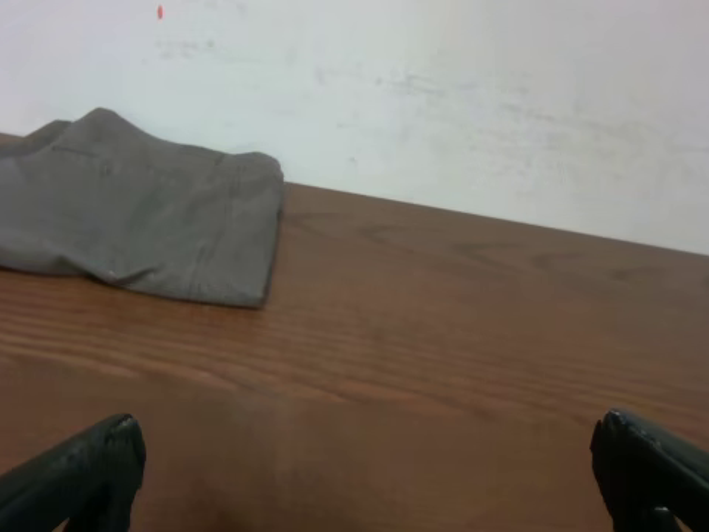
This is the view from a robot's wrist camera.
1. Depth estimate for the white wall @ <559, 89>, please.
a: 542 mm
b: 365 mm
a
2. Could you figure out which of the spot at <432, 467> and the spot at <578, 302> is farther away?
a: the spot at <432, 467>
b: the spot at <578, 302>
b
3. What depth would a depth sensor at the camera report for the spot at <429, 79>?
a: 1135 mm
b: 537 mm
b
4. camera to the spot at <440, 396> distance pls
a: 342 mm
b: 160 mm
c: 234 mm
a
